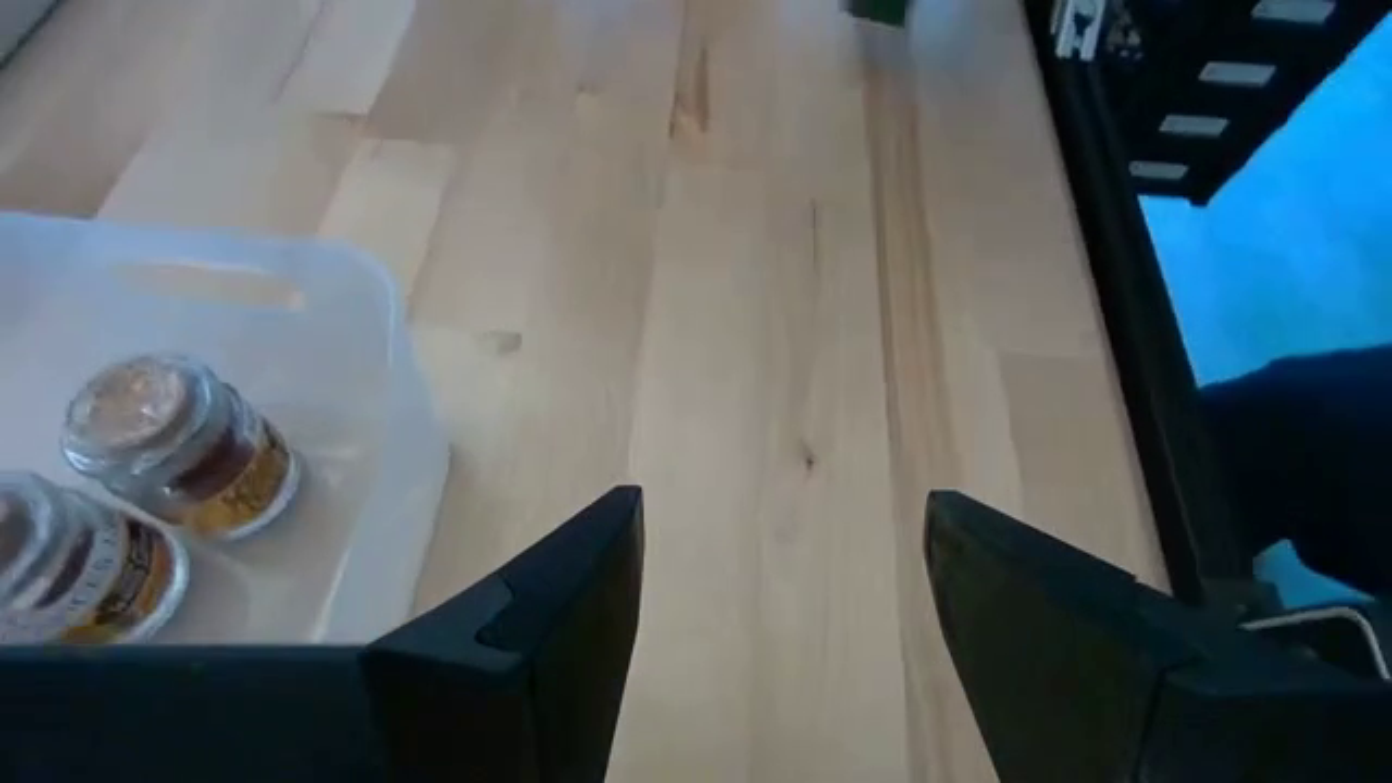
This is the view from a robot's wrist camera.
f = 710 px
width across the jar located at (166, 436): 0.040 m
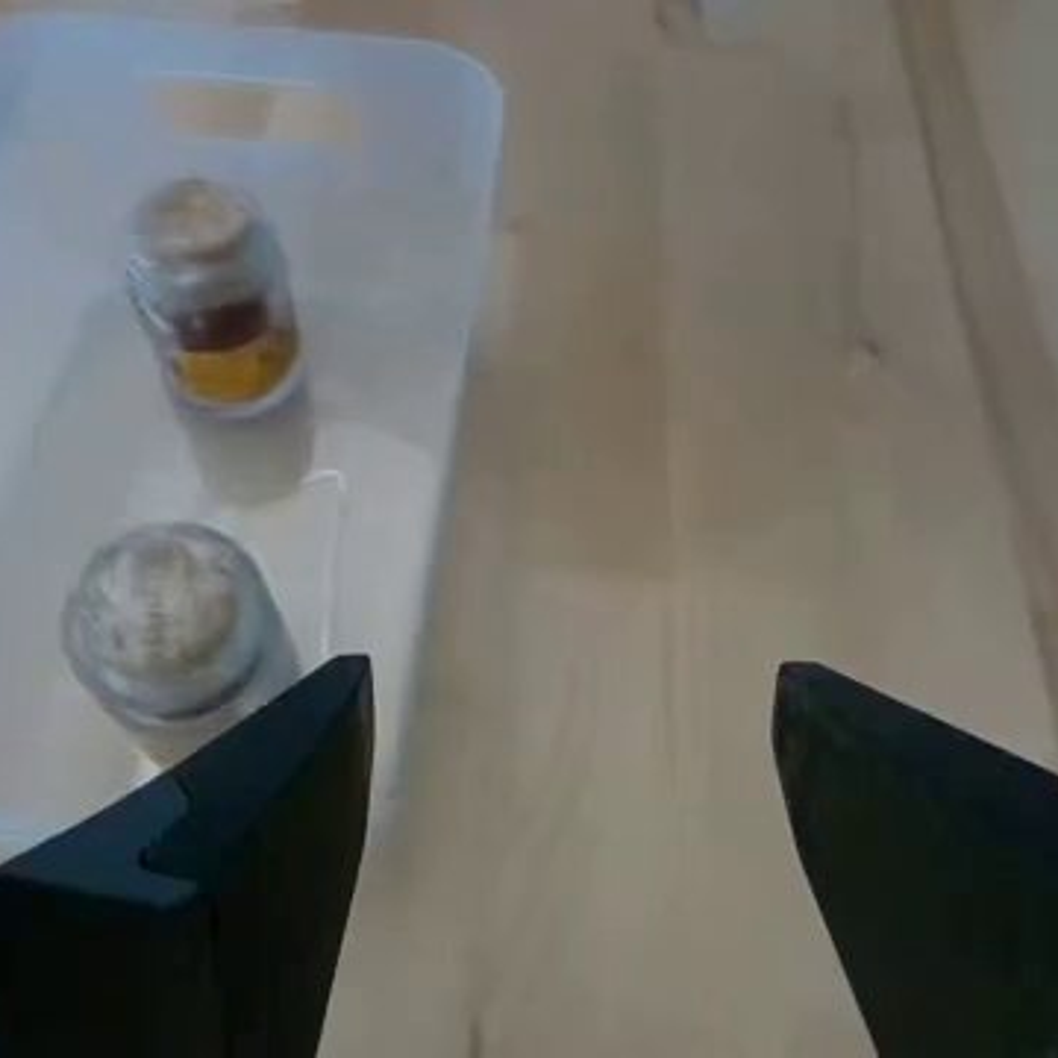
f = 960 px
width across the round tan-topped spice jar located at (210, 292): 0.040 m
